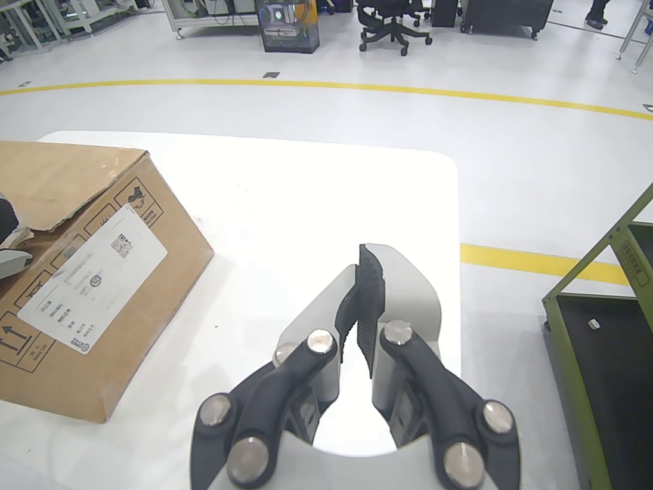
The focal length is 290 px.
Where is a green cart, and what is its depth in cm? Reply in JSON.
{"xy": [648, 297], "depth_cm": 54.5}
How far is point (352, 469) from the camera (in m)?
0.061
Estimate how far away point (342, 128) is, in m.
1.773
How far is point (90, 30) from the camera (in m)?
3.209
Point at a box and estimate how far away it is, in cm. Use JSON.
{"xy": [93, 247], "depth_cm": 25.1}
